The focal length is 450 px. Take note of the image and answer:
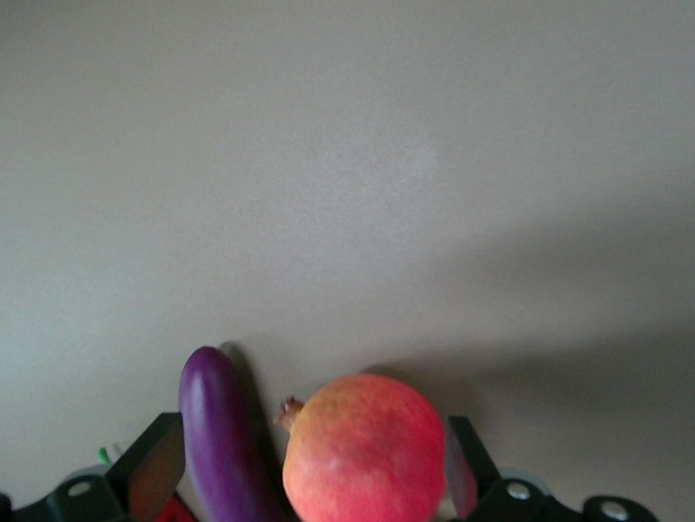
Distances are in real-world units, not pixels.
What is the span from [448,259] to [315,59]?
0.420ft

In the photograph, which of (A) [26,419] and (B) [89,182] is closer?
(B) [89,182]

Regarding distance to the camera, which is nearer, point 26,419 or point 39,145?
point 39,145

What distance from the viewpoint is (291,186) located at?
0.25 m

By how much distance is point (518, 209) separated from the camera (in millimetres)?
209

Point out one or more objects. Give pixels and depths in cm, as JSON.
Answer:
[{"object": "apple", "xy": [365, 458], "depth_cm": 16.8}]

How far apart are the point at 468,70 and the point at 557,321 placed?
4.97 inches

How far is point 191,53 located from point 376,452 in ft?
0.80

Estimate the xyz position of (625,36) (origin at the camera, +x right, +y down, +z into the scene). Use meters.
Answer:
(0.120, -0.097, 0.190)

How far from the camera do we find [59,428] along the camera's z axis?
324mm

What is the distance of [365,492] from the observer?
0.17m

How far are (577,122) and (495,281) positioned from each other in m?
0.08

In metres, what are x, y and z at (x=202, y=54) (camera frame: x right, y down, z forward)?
(-0.085, -0.122, 0.262)

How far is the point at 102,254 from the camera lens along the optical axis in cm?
29.9

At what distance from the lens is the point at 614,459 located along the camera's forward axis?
0.20 meters

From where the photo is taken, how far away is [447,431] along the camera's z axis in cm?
13.9

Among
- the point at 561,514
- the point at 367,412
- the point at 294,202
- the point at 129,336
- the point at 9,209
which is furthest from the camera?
the point at 9,209

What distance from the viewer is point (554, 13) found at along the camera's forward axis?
198mm
